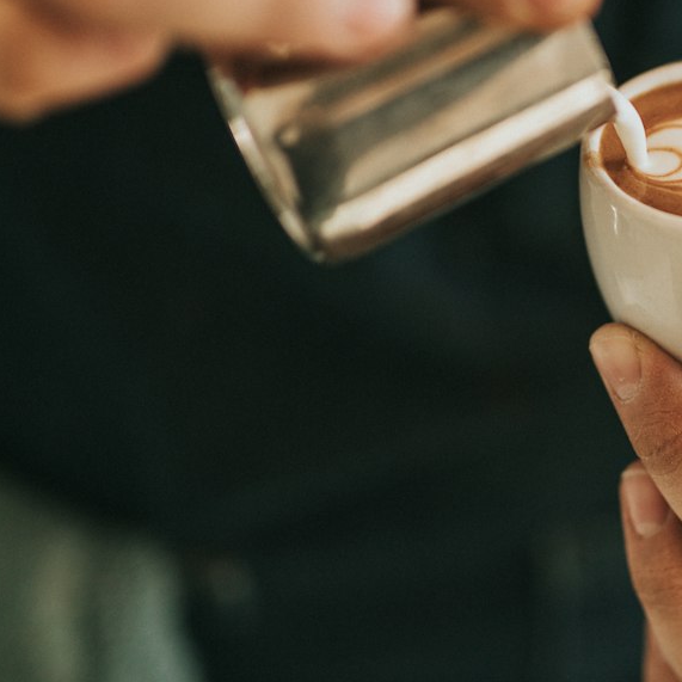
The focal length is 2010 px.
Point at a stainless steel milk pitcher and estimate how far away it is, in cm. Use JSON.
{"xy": [410, 123], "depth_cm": 41.3}
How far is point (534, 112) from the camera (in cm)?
42.0
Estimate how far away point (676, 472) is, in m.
0.447
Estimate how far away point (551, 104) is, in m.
0.421
